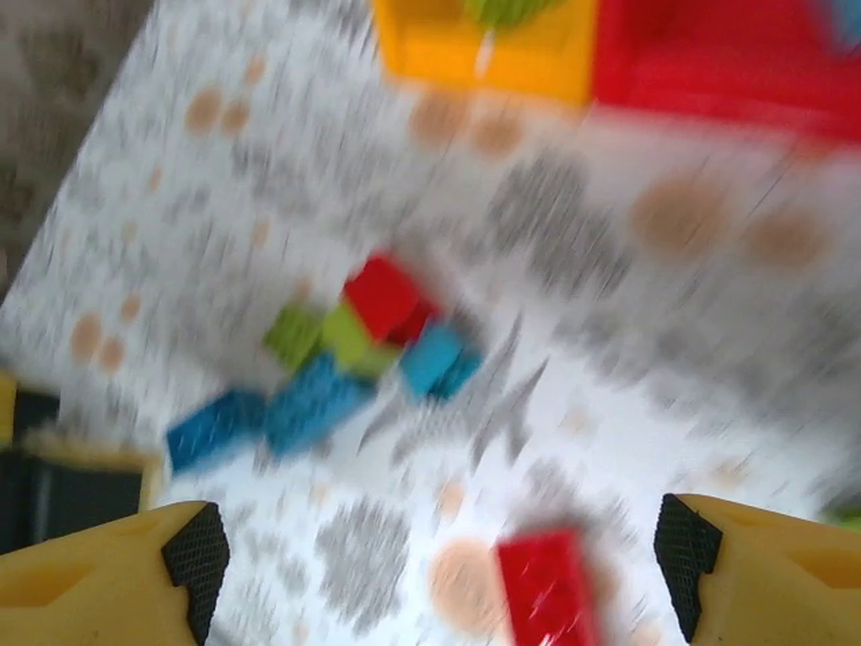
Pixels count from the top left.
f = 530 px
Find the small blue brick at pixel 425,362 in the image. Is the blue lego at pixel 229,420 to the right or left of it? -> left
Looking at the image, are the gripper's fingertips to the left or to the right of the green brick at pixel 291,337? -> right
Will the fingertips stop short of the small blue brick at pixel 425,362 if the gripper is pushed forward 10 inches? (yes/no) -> no
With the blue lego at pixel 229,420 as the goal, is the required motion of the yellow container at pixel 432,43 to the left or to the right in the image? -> left
